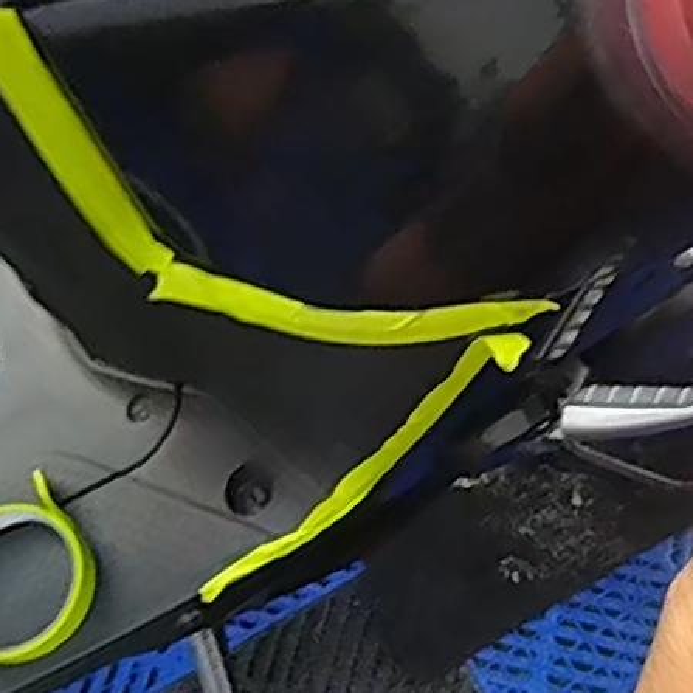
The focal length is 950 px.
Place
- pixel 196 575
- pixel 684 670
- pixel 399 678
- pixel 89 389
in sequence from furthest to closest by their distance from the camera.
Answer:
pixel 399 678, pixel 89 389, pixel 196 575, pixel 684 670

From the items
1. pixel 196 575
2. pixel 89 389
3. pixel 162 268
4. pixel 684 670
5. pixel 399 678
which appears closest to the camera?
pixel 684 670

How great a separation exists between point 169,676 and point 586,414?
491 millimetres

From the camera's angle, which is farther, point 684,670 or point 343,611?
point 343,611

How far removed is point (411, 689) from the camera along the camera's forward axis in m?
0.778

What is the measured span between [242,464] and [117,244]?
18.1cm

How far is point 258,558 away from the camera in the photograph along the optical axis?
1.734 ft

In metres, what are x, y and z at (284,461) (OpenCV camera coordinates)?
(-0.034, 0.064, 0.531)

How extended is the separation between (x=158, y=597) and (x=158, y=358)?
0.442 ft

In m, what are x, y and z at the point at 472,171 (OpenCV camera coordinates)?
(0.071, -0.098, 0.542)

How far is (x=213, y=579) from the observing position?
0.533m

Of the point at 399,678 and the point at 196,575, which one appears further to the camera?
the point at 399,678

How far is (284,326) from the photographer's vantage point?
414 mm

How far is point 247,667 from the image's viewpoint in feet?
2.616

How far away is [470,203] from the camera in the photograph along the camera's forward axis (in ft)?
1.806

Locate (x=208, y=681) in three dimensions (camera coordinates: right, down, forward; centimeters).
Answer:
(-9.2, 22.3, 63.2)

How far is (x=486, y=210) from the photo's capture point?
0.550 metres

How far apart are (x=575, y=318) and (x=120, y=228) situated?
0.223m

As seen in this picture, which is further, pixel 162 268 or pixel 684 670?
pixel 162 268

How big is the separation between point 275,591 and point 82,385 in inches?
7.00

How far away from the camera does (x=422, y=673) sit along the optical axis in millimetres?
783

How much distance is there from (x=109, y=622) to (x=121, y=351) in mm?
154

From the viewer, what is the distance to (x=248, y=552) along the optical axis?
1.744 feet
